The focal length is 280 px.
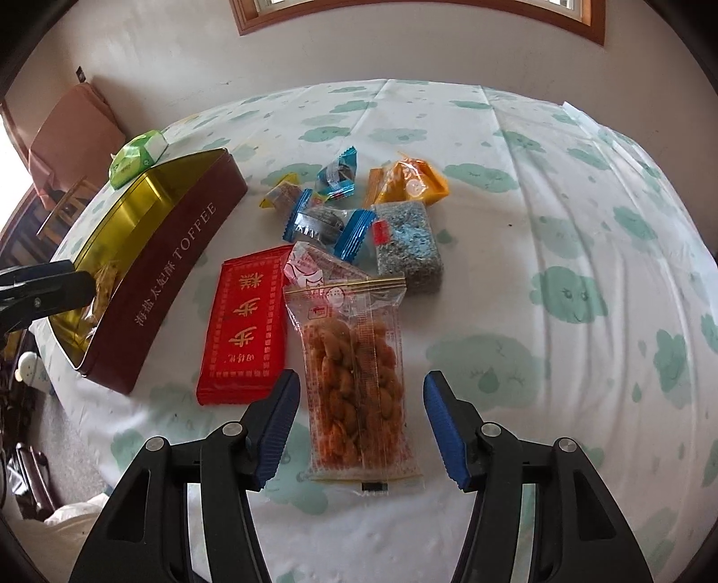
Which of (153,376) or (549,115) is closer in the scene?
(153,376)

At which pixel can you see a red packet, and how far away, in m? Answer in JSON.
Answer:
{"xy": [247, 323], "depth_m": 0.154}

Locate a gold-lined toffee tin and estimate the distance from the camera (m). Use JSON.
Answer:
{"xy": [179, 268], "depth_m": 0.190}

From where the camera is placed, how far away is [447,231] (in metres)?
0.185

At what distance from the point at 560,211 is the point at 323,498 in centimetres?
27.1

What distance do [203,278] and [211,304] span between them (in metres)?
0.030

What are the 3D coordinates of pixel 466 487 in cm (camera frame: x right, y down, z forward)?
(3.0, 5.2, 6.2)

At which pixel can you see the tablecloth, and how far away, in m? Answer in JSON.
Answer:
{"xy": [560, 224], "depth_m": 0.177}

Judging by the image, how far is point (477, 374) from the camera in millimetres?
134

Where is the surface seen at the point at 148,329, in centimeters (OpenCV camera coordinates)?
(-16.4, 2.0, 16.8)

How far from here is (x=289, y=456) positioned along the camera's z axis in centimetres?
12.5

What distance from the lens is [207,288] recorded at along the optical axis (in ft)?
0.625

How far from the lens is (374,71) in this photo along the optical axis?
836mm

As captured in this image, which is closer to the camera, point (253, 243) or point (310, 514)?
point (310, 514)

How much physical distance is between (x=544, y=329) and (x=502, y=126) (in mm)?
284

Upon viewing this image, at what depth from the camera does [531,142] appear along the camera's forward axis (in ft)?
0.803

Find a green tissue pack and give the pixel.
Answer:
(138,157)

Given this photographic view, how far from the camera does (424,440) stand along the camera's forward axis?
12.1cm

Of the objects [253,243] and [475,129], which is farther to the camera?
[475,129]

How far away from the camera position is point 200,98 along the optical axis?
1063mm

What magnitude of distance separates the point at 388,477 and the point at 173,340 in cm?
17.2
